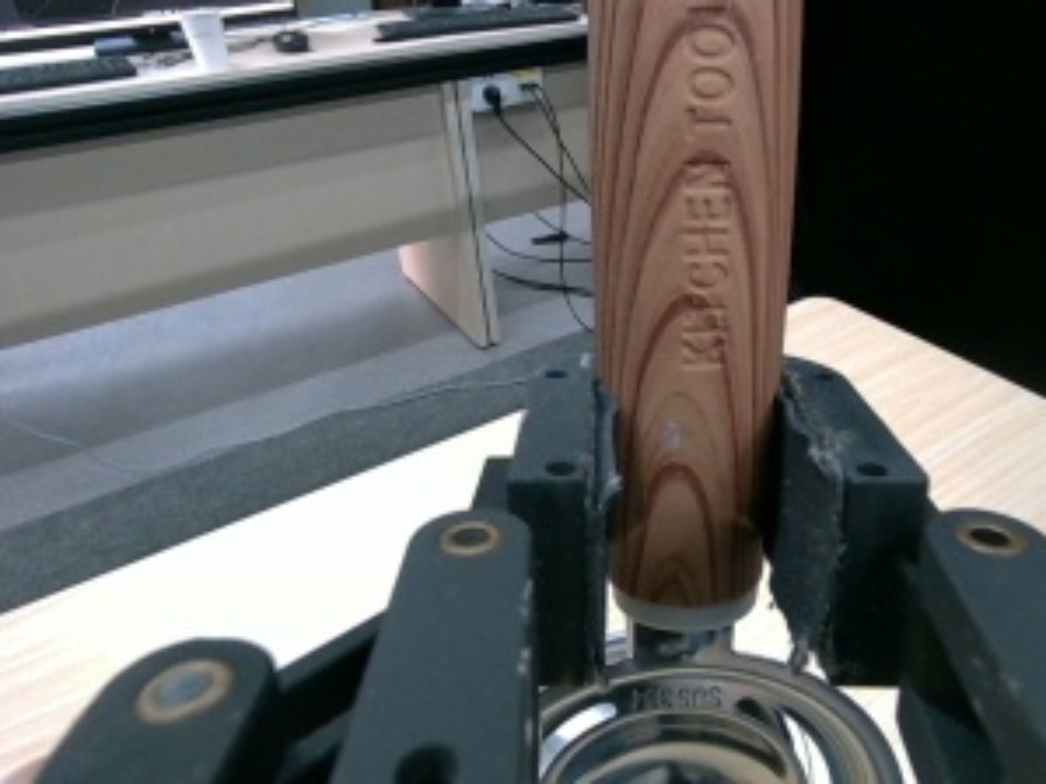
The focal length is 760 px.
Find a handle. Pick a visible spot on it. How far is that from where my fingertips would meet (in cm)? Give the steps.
Where the fingertips would meet: pixel (687, 415), depth: about 11.4 cm
Handle: pixel (694, 260), depth: about 9.1 cm
Ahead = object depth - fingertip depth = 9.1 - 11.4 = -2.3 cm
Right of the fingertips: about -0.1 cm
Down from the fingertips: about -2.0 cm
Straight-line distance = sqrt(ahead^2 + right^2 + down^2) = sqrt((-2.3)^2 + (-0.1)^2 + (-2.0)^2) = 3.0 cm
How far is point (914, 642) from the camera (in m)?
0.076
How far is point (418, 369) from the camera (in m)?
2.242
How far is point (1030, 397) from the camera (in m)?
0.626
